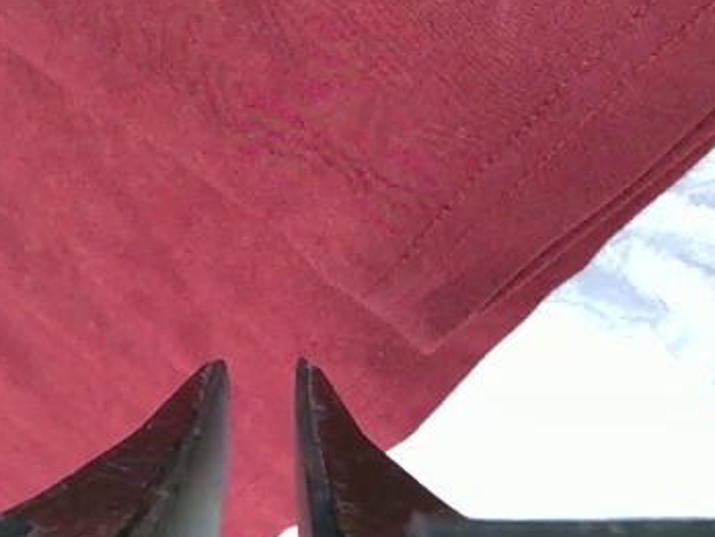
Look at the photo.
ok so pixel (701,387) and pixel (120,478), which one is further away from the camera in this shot pixel (701,387)
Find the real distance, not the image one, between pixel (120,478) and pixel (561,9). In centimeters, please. 10.2 centimeters
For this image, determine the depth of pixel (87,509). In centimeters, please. 7.9 centimeters
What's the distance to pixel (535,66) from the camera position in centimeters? 14.4 centimeters
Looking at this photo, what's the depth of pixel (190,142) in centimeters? 16.9 centimeters
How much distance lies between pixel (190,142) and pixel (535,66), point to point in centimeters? 7.1 centimeters
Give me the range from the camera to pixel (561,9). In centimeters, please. 13.7 centimeters
